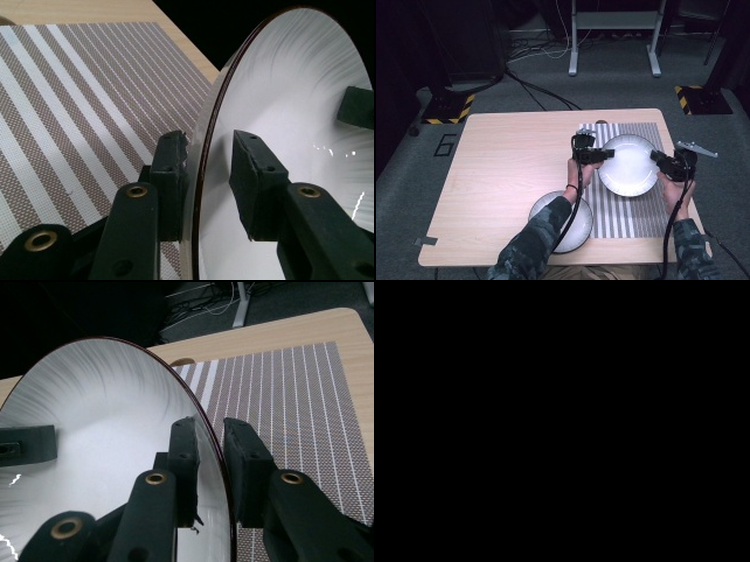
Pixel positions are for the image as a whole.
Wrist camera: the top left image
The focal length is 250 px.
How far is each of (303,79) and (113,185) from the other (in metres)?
0.155

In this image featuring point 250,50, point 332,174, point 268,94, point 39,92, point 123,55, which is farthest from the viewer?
point 123,55

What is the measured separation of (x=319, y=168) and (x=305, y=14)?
0.112 meters

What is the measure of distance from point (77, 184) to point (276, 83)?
0.505 ft

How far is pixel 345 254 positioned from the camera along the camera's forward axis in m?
0.049

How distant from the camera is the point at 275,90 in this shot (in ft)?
0.457

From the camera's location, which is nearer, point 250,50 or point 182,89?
point 250,50

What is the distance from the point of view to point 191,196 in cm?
7.7

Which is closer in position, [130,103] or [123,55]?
[130,103]

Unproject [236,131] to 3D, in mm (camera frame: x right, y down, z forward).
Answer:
(20, -4, 104)

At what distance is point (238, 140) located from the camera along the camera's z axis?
0.319 feet

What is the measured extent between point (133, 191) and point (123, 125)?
0.177 metres

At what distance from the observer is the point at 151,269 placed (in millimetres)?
47

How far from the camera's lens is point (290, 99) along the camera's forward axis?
0.505 ft

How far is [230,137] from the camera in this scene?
4.62 inches

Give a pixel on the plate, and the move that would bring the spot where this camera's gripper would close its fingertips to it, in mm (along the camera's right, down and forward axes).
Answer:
(303, 88), offset (62, -39, 41)

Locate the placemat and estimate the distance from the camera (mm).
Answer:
(45,98), 218 mm

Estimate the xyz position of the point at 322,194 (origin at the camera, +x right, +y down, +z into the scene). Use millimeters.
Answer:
(37, 15, 69)

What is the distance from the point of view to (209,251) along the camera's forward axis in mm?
93
